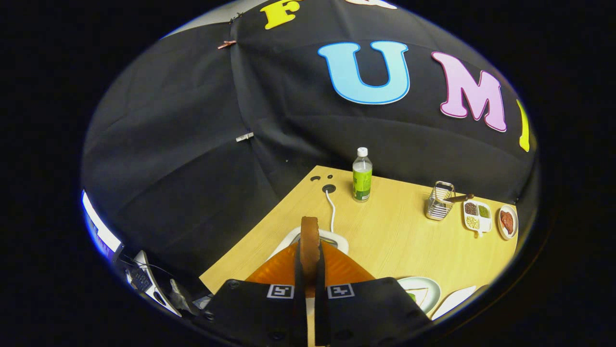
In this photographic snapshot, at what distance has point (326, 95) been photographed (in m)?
0.563

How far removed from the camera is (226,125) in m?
0.679

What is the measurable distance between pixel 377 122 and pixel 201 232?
99.5 cm

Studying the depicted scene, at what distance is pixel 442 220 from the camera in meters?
0.375

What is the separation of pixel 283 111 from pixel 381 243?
76.4 cm

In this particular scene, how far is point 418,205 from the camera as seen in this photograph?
46.7 cm

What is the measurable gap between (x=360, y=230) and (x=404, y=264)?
185 mm

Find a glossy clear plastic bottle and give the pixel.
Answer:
(361, 176)

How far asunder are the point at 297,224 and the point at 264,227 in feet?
0.408

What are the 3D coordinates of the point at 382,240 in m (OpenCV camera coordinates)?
(0.200, 0.197, 0.388)

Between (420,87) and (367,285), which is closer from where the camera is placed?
(367,285)

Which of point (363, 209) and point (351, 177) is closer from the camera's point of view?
point (363, 209)

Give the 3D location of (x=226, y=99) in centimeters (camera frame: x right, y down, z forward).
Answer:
(-44.5, -48.1, 62.8)

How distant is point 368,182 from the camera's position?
19.27 inches

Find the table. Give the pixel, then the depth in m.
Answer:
(394, 241), 0.374 m

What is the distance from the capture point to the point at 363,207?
0.518 meters

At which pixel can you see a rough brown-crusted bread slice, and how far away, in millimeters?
(309, 241), 121 millimeters

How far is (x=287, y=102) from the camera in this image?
2.195 ft

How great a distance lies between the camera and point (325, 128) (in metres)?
0.675

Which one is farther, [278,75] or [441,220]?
[278,75]
